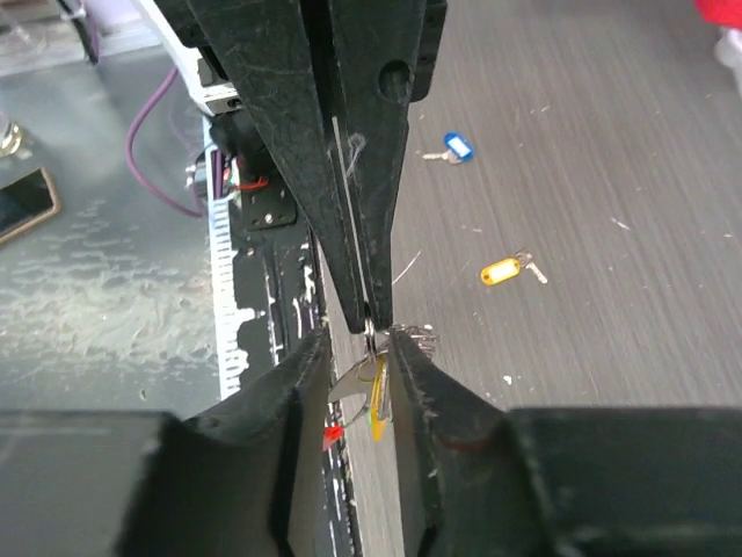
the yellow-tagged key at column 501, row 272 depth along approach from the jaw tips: 10.9 inches.
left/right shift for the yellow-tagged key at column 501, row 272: Right by 6.5 inches.
